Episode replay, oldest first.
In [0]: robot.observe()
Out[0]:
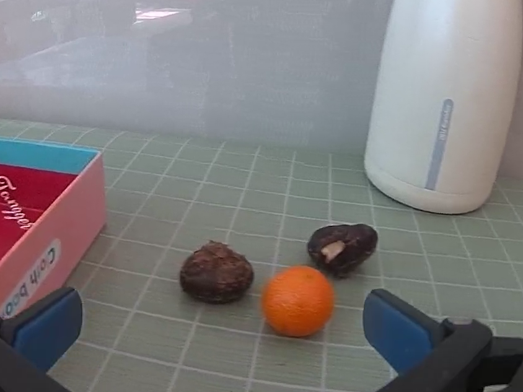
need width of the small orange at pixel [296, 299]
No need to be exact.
4 cm
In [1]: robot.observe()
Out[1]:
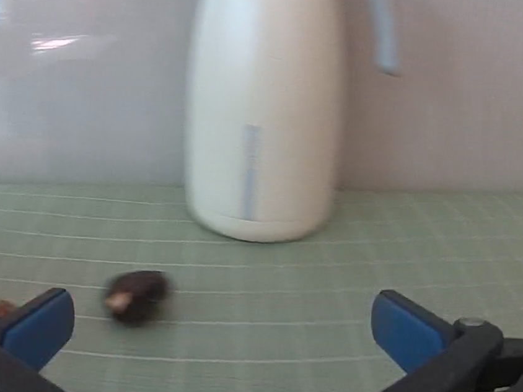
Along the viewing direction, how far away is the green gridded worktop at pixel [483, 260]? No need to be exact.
34 cm
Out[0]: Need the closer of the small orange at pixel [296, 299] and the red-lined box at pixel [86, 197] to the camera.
The small orange
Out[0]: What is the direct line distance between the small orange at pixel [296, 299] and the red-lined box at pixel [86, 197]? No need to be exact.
14 cm
